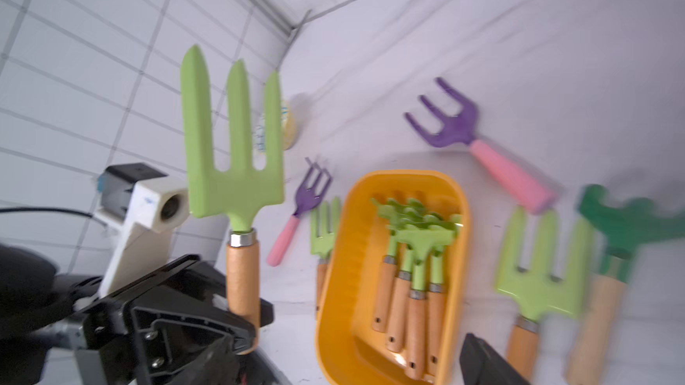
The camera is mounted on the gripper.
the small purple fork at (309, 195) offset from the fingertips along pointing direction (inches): 16
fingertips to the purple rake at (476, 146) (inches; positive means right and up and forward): (6, 0, 10)
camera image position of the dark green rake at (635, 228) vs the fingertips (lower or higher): higher
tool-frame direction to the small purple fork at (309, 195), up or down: down
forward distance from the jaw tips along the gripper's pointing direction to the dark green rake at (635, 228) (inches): 5
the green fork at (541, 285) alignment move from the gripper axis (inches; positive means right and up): (7, -3)
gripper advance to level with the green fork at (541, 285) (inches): 5
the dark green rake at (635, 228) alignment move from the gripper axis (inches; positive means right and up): (9, -1)
